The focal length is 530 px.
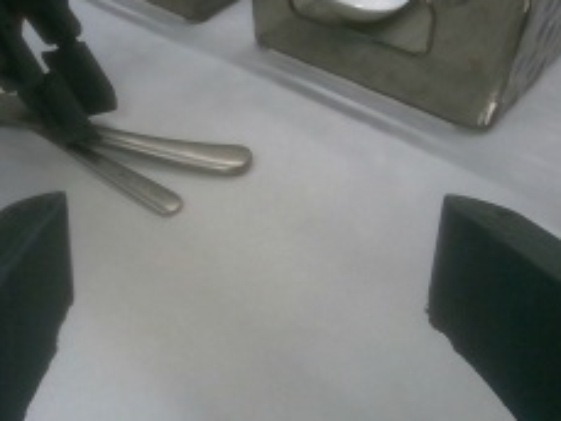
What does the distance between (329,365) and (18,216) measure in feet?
0.45

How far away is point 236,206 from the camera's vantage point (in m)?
0.24

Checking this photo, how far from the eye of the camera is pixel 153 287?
0.712ft

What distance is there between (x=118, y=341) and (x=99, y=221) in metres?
0.07

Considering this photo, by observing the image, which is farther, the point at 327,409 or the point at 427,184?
the point at 427,184

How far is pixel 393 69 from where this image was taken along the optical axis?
0.900 feet

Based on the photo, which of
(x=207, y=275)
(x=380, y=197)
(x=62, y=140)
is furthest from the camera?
(x=62, y=140)

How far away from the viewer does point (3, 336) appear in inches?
2.61

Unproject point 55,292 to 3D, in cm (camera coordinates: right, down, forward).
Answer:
(-3.8, 1.4, 8.6)

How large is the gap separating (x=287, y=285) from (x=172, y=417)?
67 mm

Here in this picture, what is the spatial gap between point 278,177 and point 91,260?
3.72 inches

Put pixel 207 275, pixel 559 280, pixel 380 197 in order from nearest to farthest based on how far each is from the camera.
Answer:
pixel 559 280
pixel 207 275
pixel 380 197

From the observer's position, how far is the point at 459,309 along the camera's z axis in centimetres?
9.9

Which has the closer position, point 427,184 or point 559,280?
point 559,280

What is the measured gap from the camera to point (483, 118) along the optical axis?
26.4 centimetres

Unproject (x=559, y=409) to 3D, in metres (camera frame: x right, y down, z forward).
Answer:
(0.037, 0.027, 0.079)

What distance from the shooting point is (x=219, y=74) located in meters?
0.32

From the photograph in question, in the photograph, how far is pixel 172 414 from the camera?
183 mm

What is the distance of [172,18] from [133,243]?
198 mm

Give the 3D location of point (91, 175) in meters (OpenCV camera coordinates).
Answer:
(-0.097, -0.018, 0.262)

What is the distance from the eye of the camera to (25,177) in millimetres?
262

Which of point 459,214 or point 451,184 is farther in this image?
point 451,184

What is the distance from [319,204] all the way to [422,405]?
93 mm
